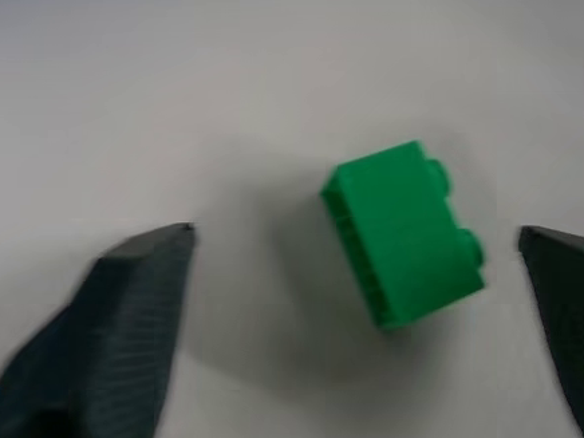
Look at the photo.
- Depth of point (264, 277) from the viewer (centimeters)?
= 10.8
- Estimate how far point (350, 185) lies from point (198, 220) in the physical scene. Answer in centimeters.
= 3.3
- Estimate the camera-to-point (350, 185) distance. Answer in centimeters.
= 9.9
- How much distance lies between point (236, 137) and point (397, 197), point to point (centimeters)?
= 3.8
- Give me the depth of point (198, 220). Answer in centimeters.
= 11.0
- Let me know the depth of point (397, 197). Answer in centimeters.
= 9.9
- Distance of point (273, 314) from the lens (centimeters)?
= 10.6
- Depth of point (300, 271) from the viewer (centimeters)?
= 10.9
